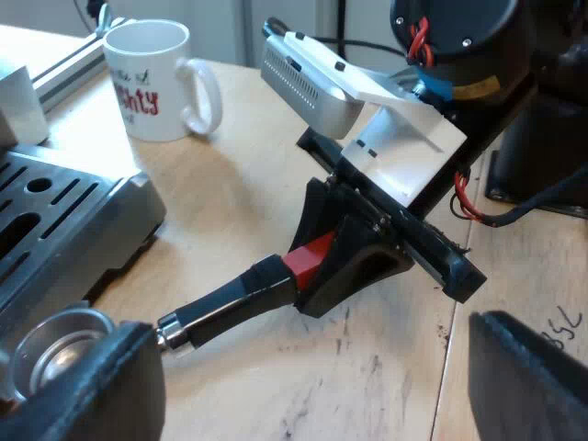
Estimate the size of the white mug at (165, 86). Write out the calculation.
Physical span ≈ 11.9 cm
Endpoints: (147, 20), (180, 137)
Span in pixels = √((180 - 147)² + (137 - 20)²) = 122 px
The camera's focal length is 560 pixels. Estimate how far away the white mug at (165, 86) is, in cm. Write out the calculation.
Distance from the camera = focal length · physical span / span in pixels = 560 · 11.9 / 122 = 54.6 cm
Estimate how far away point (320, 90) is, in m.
0.266
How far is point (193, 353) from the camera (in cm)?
37.7
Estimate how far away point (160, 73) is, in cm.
52.0
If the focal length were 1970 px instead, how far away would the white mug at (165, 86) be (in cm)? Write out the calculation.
Distance from the camera = focal length · physical span / span in pixels = 1970 · 11.9 / 122 = 192.2 cm
